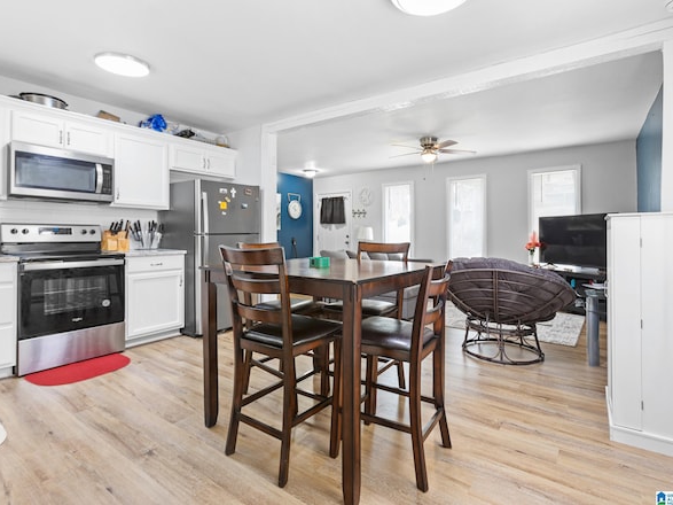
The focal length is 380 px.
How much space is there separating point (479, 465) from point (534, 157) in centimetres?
575

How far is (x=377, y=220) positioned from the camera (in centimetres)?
813

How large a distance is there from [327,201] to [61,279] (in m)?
6.28

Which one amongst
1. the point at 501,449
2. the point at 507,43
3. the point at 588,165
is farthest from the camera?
the point at 588,165

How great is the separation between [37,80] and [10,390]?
8.38 feet

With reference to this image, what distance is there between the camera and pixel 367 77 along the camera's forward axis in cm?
322

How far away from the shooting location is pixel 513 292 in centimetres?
318

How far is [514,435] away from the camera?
2077 mm

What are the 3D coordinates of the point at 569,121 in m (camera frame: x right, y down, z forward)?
(2.76, -1.56, 4.60)

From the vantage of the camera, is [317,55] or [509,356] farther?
[509,356]

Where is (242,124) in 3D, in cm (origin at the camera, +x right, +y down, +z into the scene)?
(-113, -153, 450)

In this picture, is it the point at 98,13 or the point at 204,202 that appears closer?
the point at 98,13

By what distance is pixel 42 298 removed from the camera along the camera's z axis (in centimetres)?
291

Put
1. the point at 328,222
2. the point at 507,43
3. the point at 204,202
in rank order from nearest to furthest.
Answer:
the point at 507,43 < the point at 204,202 < the point at 328,222

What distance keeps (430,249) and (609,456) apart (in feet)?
18.5

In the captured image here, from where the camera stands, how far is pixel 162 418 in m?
2.20

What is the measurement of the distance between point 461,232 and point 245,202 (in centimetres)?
435

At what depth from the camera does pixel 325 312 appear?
2.31 m

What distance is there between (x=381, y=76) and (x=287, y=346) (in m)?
2.54

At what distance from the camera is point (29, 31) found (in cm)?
244

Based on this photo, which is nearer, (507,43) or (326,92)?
(507,43)

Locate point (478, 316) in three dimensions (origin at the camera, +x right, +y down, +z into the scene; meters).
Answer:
(1.27, 0.57, 3.43)

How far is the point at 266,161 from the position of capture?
14.7ft
